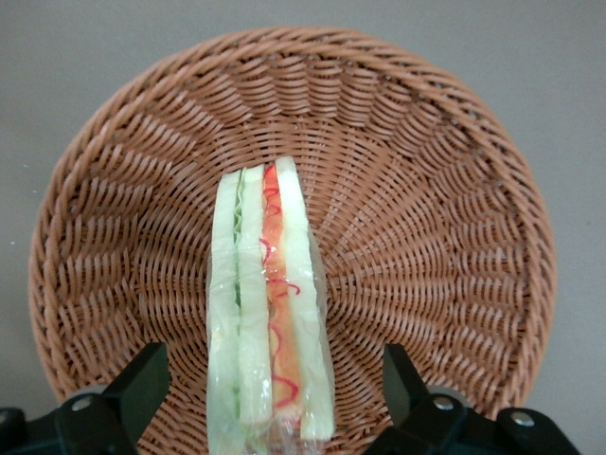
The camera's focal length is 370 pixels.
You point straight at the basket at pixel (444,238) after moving 0.106 m to the right and 0.034 m up.
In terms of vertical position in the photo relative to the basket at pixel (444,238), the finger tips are further down.
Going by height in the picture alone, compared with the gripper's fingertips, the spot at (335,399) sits lower.
